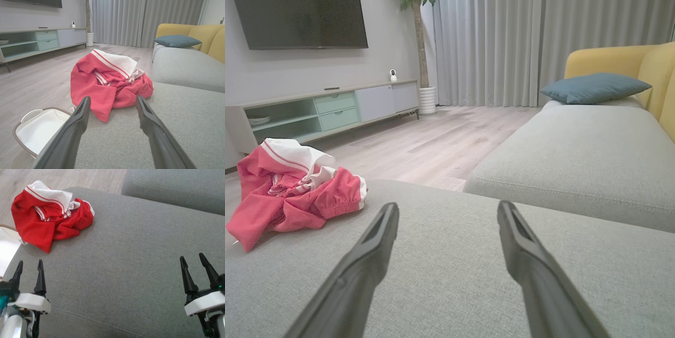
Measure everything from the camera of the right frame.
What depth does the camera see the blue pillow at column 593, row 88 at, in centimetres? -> 150.2 cm
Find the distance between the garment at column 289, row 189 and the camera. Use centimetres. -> 42.1 cm
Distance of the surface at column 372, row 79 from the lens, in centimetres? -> 309.3 cm
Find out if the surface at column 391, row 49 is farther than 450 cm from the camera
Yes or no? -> No
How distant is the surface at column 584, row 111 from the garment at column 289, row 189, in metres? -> 1.317 m
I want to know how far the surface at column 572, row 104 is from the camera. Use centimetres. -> 149.7 cm
